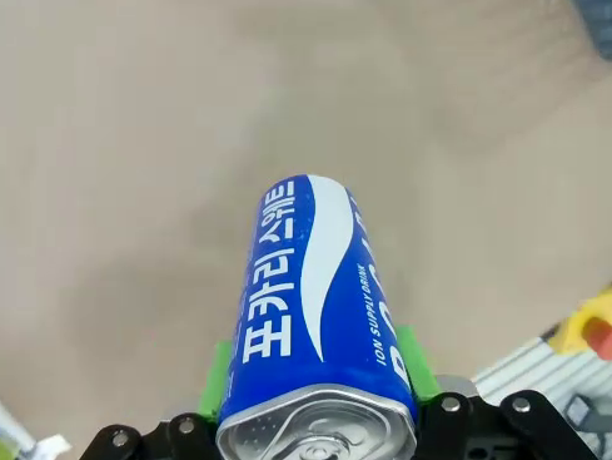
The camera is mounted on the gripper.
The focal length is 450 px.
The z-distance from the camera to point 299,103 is 263 millimeters.
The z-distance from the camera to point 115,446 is 90 millimeters.
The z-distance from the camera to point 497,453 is 93 millimeters.
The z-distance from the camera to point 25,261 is 277 millimeters.
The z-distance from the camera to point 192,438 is 92 millimeters.
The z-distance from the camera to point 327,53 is 256 millimeters.
